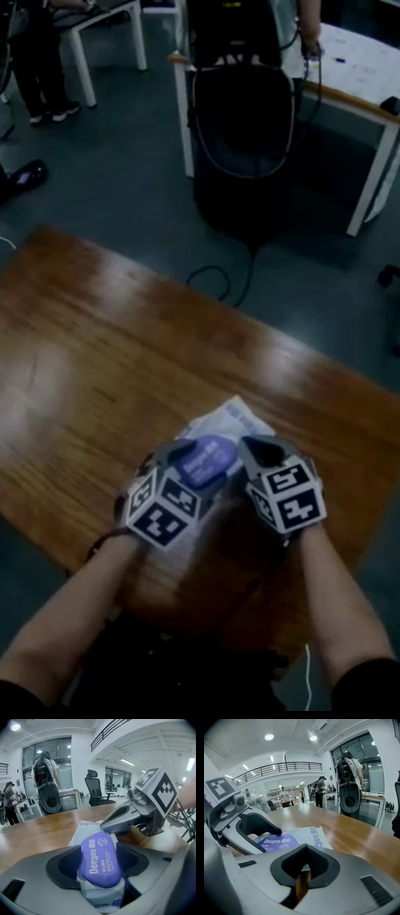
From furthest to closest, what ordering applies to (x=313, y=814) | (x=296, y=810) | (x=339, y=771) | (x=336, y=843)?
(x=339, y=771), (x=296, y=810), (x=313, y=814), (x=336, y=843)

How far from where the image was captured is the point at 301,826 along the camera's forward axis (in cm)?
25.0

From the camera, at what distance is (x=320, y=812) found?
0.35m

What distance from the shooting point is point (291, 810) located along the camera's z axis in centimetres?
55.1

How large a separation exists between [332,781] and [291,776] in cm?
319.1

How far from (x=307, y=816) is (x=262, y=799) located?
1218 mm

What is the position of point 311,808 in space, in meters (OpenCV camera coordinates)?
(0.080, -0.078, 0.492)

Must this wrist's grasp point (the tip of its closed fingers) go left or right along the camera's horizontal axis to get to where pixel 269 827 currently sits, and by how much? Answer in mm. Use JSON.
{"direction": "left", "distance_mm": 90}

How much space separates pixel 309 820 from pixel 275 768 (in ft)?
16.86

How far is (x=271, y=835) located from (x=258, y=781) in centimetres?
507.3

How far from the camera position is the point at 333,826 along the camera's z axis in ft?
0.64

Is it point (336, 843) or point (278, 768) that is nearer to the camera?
point (336, 843)

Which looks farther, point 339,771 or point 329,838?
point 339,771

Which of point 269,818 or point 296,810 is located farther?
point 296,810

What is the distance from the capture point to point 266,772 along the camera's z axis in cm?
335.1

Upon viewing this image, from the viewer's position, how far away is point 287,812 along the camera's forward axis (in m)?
0.51

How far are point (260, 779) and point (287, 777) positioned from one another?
77.83 inches

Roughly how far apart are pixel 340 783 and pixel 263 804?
1.48m

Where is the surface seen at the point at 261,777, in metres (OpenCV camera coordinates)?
(-2.930, -2.775, 3.195)

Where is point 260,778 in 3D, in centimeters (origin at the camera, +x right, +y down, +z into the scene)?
(-299.0, -270.3, 321.7)

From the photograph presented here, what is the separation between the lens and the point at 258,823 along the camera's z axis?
0.462 ft

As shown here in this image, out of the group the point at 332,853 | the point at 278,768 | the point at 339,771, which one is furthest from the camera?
the point at 278,768

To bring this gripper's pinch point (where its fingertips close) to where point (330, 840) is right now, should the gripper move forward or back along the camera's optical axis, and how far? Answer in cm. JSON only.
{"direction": "forward", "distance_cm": 3.7}

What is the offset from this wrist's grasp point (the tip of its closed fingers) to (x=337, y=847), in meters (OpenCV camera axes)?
(0.081, 0.023, 0.013)

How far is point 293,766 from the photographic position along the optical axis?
3569 millimetres

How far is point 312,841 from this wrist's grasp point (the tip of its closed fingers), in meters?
0.03

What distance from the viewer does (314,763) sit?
12.333 feet
